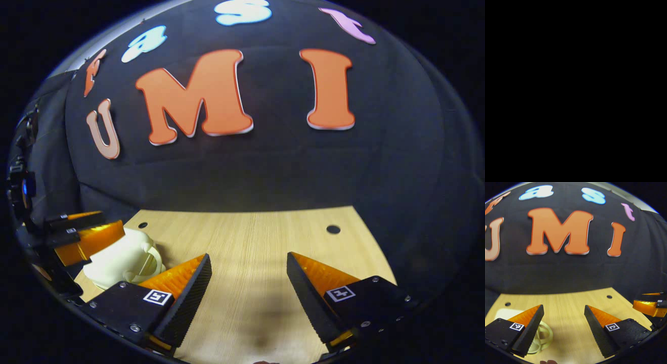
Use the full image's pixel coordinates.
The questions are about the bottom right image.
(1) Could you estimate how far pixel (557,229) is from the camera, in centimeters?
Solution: 33.0
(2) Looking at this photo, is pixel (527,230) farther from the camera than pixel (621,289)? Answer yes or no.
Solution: No.
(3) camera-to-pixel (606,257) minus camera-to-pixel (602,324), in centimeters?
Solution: 43.2
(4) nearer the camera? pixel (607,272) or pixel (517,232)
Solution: pixel (517,232)
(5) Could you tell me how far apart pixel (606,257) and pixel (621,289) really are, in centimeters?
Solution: 42.6
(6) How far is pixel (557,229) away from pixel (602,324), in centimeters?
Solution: 41.5
